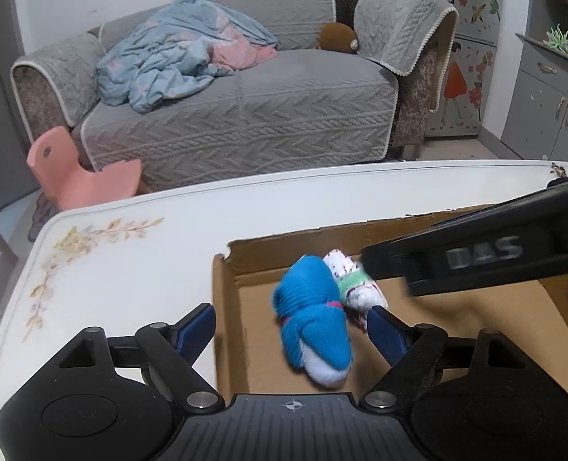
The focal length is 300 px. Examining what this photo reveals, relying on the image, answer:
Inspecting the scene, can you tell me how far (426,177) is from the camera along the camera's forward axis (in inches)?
14.90

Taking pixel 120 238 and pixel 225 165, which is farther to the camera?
pixel 225 165

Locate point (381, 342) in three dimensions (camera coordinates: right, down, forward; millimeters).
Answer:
(43, 49, 121)

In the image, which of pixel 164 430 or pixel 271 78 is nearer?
pixel 164 430

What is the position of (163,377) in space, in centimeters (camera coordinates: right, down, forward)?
(-3.1, 3.7, 6.7)

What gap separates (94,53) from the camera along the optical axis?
974mm

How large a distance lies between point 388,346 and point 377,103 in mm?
1060

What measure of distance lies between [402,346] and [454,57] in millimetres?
1518

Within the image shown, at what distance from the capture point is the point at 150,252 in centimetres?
30.6

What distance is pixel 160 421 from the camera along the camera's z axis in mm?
49

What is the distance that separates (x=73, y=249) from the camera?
1.037 feet

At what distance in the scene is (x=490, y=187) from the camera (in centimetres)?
35.9

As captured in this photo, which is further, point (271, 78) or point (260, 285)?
point (271, 78)

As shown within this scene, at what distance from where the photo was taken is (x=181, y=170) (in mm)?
1032

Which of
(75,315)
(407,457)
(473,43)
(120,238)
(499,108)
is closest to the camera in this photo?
(407,457)

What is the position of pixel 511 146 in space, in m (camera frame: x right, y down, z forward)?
(1.169, -0.449, 1.190)

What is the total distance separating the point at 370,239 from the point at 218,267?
135mm

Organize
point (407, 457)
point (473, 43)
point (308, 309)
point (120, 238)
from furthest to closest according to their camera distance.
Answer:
point (473, 43) > point (120, 238) > point (308, 309) > point (407, 457)

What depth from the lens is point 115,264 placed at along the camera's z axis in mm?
296

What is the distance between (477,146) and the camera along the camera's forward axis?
4.530 ft

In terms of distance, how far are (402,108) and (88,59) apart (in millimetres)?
1316

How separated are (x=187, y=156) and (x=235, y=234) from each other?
78.8 centimetres

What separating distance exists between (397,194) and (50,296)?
0.433 m
